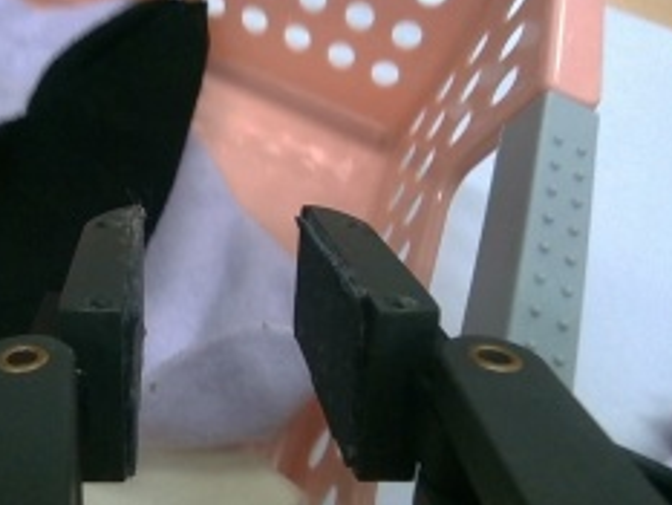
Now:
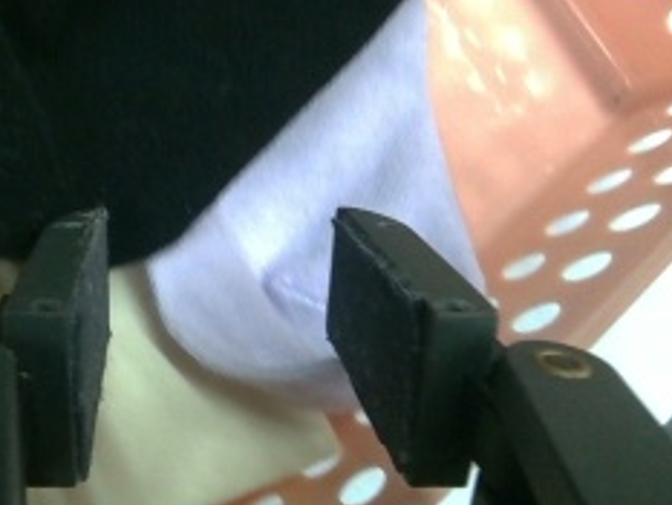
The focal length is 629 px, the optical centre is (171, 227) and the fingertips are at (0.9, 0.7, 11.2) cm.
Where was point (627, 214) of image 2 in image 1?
[410, 211]
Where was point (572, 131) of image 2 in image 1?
[365, 176]
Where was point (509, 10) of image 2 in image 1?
[273, 123]
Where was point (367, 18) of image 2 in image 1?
[162, 176]
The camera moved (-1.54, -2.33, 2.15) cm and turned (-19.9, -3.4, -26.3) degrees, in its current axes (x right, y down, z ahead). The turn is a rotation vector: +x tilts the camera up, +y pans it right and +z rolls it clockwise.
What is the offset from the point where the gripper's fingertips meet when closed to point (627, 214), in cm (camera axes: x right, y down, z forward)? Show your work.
In image 1: (410, 211)
Lens distortion: small
Without the rotation = (410, 211) rotated by (19.9, 3.4, 26.3) degrees = (496, 115)
Parallax in x = 496 - 627 = -131 px
Pixels from centre = 496 - 171 = 325 px
Depth = (focal length * move right - pixels from centre * move ahead) / parallax = (629 * (-1.54) - 325 * 2.15) / (-131) = (-968.66 - 698.75) / (-131) = -1667.41 / (-131) = 12.7 cm
Right of the camera = (x - centre x) * depth / focal length = (627 - 171) * 12.7 / 629 = 9.2 cm
Down from the camera = (y - centre y) * depth / focal length = (214 - 227) * 12.7 / 629 = -0.3 cm
From the fingertips = (right, down, depth) - fingertips = (9.2, -0.3, 12.7) - (0.9, 0.7, 11.2) = (8.3, -1.0, 1.5) cm
Is that point where the fingertips would close? no
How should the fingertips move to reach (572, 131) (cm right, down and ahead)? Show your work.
In image 1: (365, 176)
Lens distortion: small
Without the rotation = (365, 176) rotated by (19.9, 3.4, 26.3) degrees = (475, 58)
Parallax in x = 475 - 572 = -97 px
Pixels from centre = 475 - 171 = 304 px
Depth = (focal length * move right - pixels from centre * move ahead) / parallax = (629 * (-1.54) - 304 * 2.15) / (-97) = (-968.66 - 653.6) / (-97) = -1622.26 / (-97) = 16.7 cm
Right of the camera = (x - centre x) * depth / focal length = (572 - 171) * 16.7 / 629 = 10.6 cm
Down from the camera = (y - centre y) * depth / focal length = (131 - 227) * 16.7 / 629 = -2.5 cm
From the fingertips = (right, down, depth) - fingertips = (10.6, -2.5, 16.7) - (0.9, 0.7, 11.2) = (9.7, -3.2, 5.5) cm
Is that point where the fingertips would close? no
